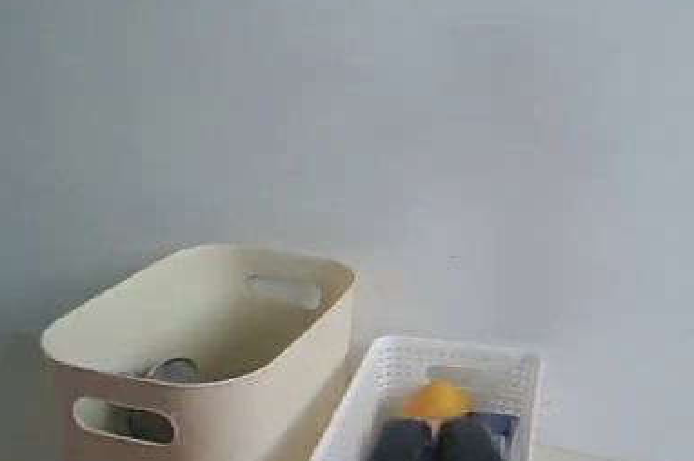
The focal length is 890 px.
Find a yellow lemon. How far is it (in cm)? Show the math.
Pixel: (438, 402)
Edges: (406, 402), (469, 402)
Size in pixels = 469 - 406 = 63 px
Physical size ~ 5.4 cm
Distance from the camera = focal length * physical size / size in pixels = 890 * 5.4 / 63 = 76.3 cm
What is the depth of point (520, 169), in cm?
71.8
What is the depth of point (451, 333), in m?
0.79
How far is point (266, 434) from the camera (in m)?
0.64
